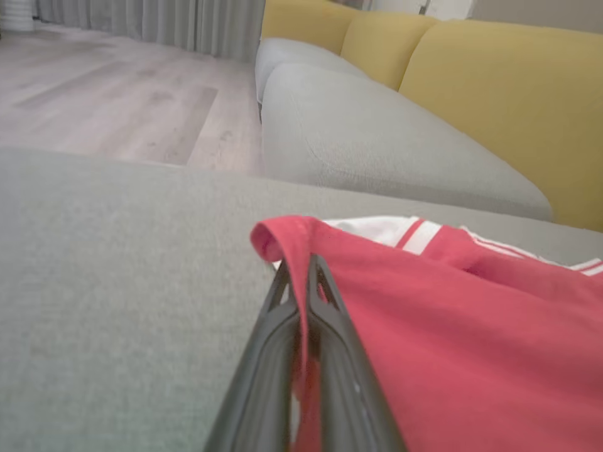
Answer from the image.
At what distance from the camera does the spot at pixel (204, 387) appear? Approximately 0.131 metres
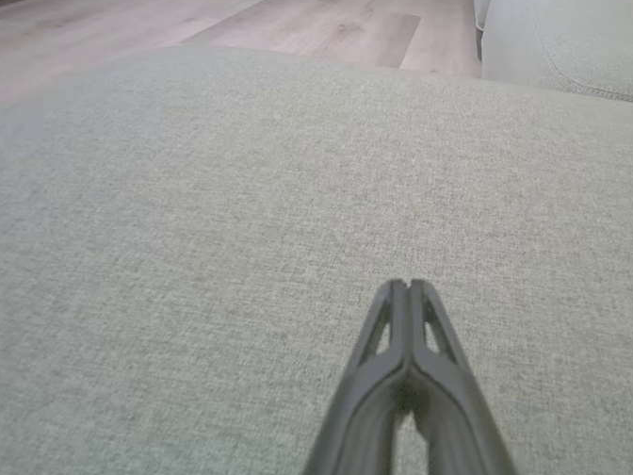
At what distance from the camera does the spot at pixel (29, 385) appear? Approximately 0.162 metres
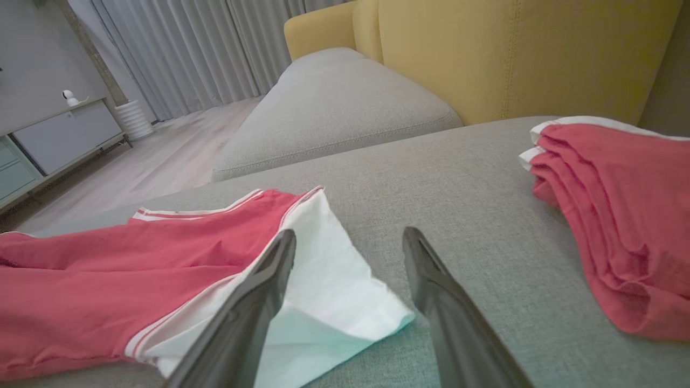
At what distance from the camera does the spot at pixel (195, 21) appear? Approximately 2.881 metres
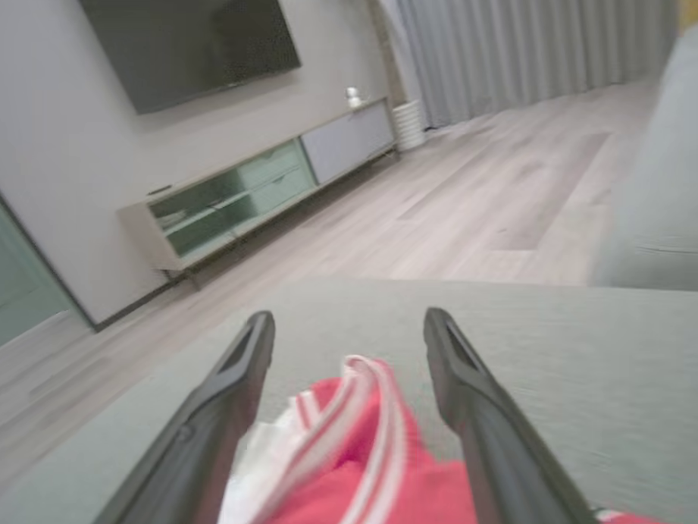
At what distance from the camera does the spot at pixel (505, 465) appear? Approximately 0.062 metres
